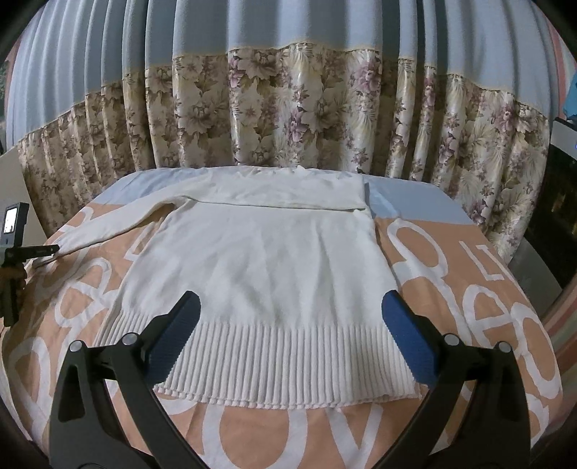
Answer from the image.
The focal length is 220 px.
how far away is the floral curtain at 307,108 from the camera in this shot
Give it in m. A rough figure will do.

Roughly 0.63 meters.

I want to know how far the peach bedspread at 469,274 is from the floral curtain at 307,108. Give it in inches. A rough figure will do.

Around 25 inches.

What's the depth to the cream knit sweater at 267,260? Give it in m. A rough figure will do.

Approximately 0.30 meters.

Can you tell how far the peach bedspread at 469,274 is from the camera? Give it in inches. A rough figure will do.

11 inches, roughly.

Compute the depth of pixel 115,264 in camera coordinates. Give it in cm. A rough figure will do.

Somewhere near 28 centimeters.

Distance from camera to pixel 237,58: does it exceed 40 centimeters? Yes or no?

Yes

